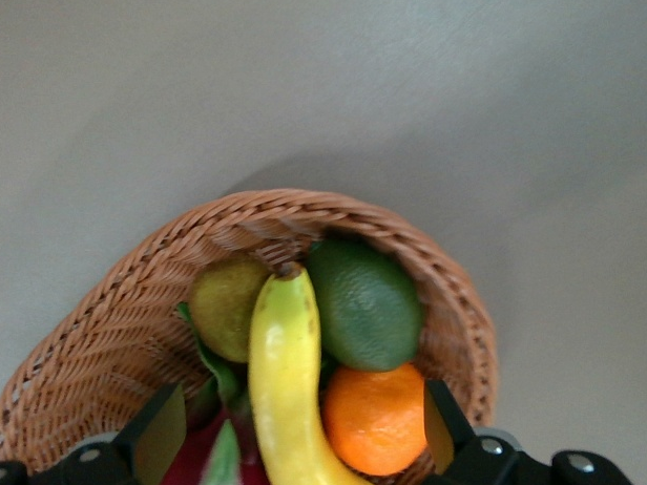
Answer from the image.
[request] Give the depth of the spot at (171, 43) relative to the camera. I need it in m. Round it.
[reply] 0.26 metres
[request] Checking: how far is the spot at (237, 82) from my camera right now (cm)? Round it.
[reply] 26 centimetres
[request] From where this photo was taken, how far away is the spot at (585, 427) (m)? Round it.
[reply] 0.32 metres
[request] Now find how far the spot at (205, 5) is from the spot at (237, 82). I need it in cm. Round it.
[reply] 5 centimetres
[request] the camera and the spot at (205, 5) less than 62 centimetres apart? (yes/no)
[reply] Yes
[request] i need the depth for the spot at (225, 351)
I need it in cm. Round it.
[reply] 24 centimetres
